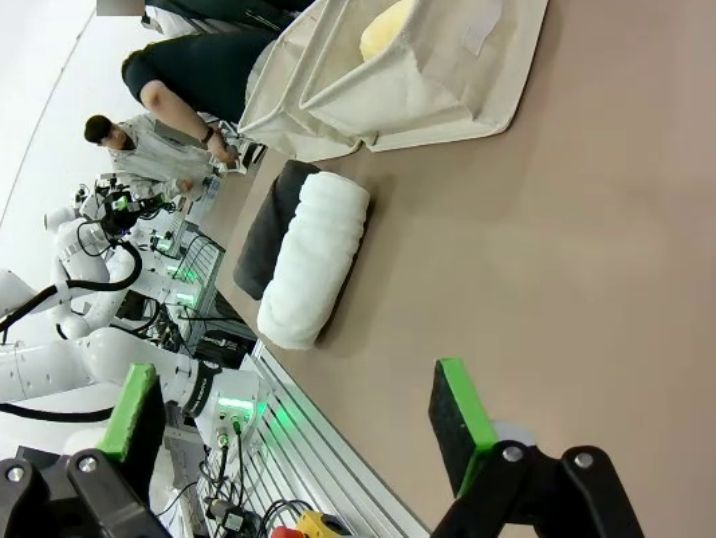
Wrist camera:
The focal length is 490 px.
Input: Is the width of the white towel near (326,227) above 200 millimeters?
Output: No
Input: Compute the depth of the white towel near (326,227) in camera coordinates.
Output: Roughly 552 millimeters.
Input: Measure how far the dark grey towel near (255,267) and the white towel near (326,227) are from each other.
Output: It's about 192 millimeters.
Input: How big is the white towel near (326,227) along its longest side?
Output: It's 206 millimeters long.
